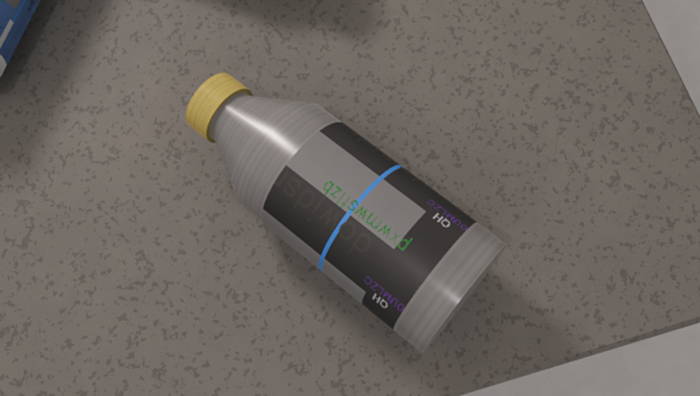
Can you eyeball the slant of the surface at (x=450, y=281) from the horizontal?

9°

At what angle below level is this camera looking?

71°

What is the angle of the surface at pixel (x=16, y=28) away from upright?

11°

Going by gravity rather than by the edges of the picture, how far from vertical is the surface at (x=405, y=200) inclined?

67°

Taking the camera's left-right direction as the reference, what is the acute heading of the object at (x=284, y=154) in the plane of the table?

40°

